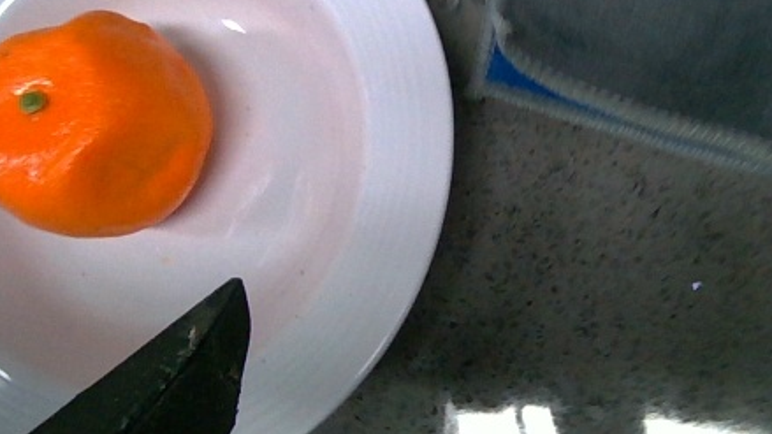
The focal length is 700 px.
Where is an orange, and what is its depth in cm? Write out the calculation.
Position in the image: (87, 122)
Opposite edges: (53, 27), (118, 235)
Apparent size = sqrt((118 - 53)**2 + (235 - 27)**2) = 218 px
Real size ~ 6.8 cm
Depth = focal length * real size / apparent size = 700 * 6.8 / 218 = 21.8 cm
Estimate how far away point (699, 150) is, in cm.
23.0
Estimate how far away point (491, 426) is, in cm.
23.0
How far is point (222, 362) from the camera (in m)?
0.090
